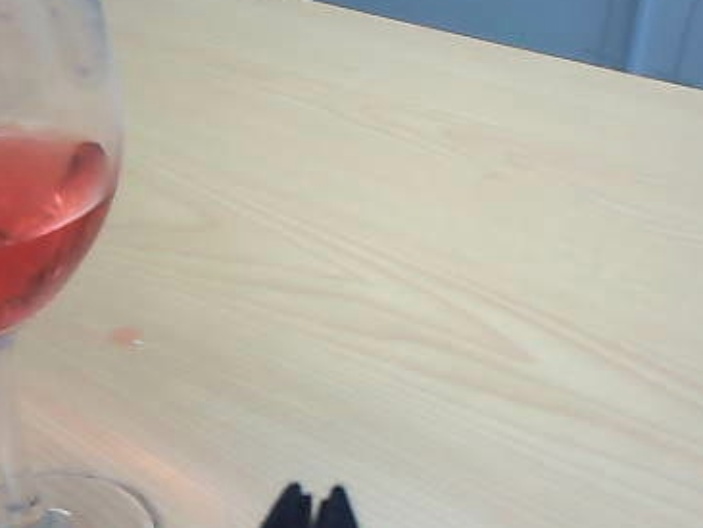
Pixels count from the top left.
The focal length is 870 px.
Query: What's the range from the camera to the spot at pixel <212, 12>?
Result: 78.7 cm
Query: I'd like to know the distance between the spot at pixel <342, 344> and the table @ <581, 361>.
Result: 10.2 cm
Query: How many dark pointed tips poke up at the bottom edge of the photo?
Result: There are two dark tips.
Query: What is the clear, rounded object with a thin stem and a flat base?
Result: A wine glass
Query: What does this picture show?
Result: A stemmed glass partly filled with red liquid stands at the left of a light wood-grain surface, with dark gripper tips at the bottom edge and a blue area in the background.
